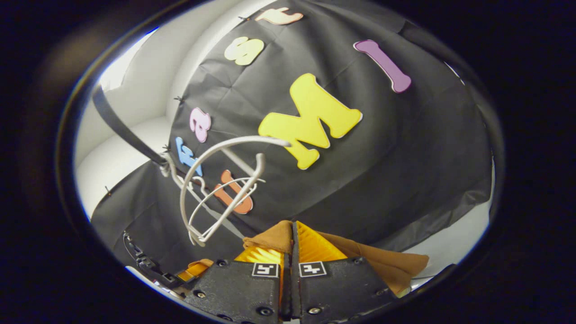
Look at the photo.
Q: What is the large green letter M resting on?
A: The M is yellow, and it's on black fabric.
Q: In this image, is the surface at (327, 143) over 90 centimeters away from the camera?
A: No
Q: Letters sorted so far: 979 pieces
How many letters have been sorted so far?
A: So far, 979 pieces have been sorted.
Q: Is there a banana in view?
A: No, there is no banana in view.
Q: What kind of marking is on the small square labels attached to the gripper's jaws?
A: The labels carry a black-and-white, blocky marker pattern.
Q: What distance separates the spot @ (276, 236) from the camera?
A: 10.8 centimeters
